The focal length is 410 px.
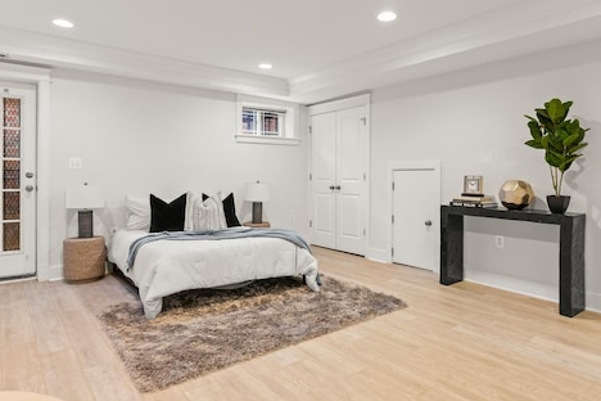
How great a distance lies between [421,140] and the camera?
4.72 m

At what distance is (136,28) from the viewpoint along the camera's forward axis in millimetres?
3893

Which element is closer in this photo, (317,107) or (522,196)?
(522,196)

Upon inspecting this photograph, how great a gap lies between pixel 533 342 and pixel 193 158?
14.4 ft

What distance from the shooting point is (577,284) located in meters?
3.21

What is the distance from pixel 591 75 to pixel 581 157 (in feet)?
2.26

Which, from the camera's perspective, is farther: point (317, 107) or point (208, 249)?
point (317, 107)

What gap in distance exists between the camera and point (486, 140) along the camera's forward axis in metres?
4.05

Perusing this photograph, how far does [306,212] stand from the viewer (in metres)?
6.62

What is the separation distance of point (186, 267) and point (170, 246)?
281mm

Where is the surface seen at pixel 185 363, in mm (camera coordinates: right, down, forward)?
(-686, 981, 2561)

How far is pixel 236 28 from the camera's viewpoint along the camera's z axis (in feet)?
12.6

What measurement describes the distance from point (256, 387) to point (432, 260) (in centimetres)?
300

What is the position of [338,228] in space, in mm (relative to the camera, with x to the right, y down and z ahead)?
(575, 408, 6066)

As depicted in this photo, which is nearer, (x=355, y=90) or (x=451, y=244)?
(x=451, y=244)

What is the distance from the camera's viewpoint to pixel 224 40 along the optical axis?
418cm

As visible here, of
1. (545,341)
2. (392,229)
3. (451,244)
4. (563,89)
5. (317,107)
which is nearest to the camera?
(545,341)

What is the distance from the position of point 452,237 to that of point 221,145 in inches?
130

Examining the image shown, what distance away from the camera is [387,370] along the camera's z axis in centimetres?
240

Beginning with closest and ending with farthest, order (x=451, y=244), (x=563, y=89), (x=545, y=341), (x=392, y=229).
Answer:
(x=545, y=341) → (x=563, y=89) → (x=451, y=244) → (x=392, y=229)

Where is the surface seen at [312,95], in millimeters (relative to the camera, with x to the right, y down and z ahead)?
(184, -1483, 5785)

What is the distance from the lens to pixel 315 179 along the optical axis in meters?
6.44

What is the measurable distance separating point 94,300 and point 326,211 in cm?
334
